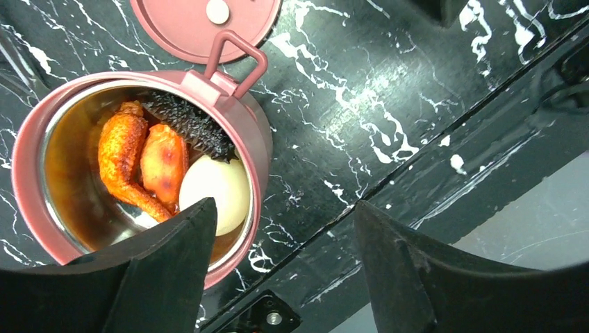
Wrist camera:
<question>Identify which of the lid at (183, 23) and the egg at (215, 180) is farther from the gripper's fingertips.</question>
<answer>The lid.</answer>
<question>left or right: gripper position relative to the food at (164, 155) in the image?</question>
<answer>Right.</answer>
